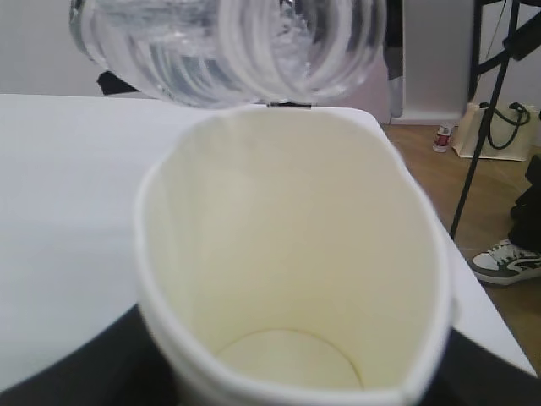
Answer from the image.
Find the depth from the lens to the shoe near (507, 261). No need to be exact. 1.15 metres
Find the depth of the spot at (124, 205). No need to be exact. 0.32 metres
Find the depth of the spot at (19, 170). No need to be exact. 0.35 metres
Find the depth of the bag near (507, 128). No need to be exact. 1.77 metres
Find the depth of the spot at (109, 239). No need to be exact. 0.29 metres
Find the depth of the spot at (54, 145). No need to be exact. 0.39 metres
